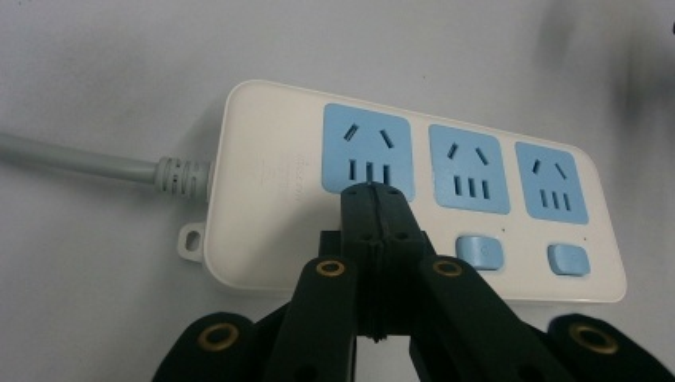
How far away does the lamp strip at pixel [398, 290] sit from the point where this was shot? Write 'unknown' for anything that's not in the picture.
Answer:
unknown
Can you see the power strip? Answer yes or no.
Answer:
Yes
